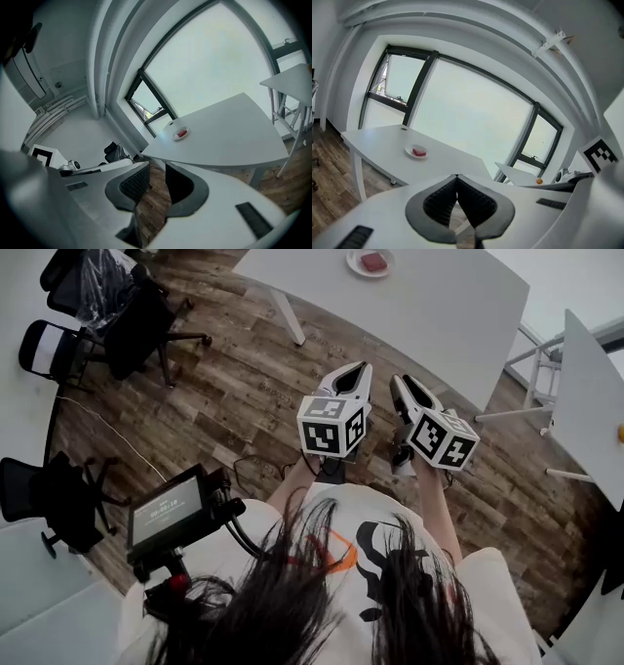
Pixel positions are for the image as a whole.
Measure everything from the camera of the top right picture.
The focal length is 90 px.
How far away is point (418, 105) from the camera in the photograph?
108.2 cm

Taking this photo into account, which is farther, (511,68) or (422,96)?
(422,96)

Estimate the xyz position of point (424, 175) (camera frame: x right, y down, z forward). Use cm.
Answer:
(-17.2, 21.0, 31.0)

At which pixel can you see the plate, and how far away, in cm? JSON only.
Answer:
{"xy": [412, 148], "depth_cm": 43.5}

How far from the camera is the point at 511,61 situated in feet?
2.820

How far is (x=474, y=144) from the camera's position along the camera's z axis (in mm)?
1222

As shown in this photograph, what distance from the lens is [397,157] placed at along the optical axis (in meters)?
0.320

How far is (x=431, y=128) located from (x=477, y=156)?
0.753m

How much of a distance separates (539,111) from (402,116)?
203.0 cm

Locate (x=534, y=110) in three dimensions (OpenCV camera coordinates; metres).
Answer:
(1.009, -0.221, 1.241)

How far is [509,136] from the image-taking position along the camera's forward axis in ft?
4.185

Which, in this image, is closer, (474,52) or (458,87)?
(474,52)

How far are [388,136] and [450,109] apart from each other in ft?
2.623

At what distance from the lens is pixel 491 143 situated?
1.249 metres

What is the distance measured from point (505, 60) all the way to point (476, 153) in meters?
1.198

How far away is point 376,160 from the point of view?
0.748 feet

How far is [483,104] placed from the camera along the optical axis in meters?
1.193

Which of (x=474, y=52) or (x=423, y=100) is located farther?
(x=423, y=100)
